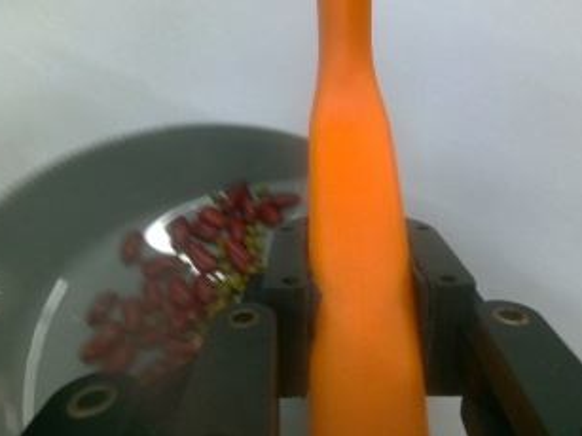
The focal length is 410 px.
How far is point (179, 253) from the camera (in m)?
0.18
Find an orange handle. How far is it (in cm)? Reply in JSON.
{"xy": [366, 370], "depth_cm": 7.6}
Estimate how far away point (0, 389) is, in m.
0.15
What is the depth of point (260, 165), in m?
0.20
